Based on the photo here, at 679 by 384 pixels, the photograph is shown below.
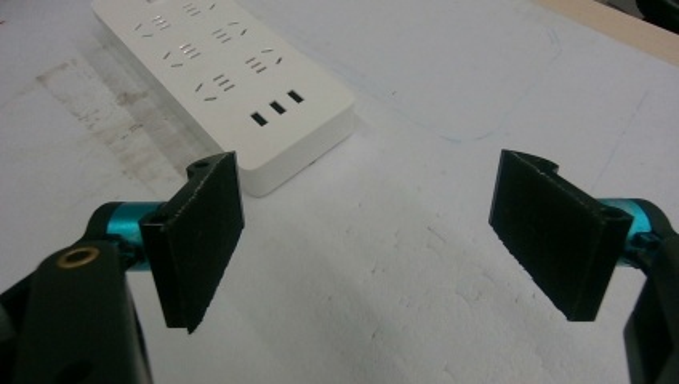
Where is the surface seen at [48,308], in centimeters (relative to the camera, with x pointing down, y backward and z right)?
(1.8, -5.4, -4.6)

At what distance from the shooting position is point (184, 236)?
0.078 m

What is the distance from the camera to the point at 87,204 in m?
0.210

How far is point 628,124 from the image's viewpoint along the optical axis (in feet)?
0.830

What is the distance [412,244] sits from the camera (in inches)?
7.92

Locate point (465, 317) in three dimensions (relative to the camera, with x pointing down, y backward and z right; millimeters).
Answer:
(66, -180, 66)

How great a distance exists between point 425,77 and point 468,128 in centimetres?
5.8

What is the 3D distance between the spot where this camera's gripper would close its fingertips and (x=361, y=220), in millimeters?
97

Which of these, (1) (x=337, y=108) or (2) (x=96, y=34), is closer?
(1) (x=337, y=108)

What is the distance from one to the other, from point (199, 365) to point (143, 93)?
199 mm

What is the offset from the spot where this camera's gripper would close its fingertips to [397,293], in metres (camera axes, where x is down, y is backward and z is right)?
(0.048, -0.074, 0.023)

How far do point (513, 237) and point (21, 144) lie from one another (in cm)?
29.8

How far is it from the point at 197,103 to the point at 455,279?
18.5 centimetres

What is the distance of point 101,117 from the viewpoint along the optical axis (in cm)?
24.6

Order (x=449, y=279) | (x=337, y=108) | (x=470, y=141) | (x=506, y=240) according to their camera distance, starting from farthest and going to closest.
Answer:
(x=470, y=141) > (x=337, y=108) > (x=449, y=279) > (x=506, y=240)

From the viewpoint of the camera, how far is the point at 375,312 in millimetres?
181

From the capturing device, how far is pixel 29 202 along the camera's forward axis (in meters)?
0.210

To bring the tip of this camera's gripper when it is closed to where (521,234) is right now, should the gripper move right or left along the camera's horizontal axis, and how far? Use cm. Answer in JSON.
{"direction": "right", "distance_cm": 4.3}

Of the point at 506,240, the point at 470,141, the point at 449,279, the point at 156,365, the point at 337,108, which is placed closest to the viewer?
the point at 506,240

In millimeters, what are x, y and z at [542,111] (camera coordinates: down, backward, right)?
(-60, -258, 151)

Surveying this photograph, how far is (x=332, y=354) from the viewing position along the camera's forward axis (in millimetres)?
170

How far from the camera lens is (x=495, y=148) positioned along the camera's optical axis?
0.783 ft

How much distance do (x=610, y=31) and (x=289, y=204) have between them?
0.340m

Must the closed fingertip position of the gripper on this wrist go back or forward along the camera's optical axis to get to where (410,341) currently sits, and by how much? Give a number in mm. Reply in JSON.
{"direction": "forward", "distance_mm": 62}

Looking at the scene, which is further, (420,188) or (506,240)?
(420,188)

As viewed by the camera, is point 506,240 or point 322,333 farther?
point 322,333

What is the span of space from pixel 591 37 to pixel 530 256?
311 mm
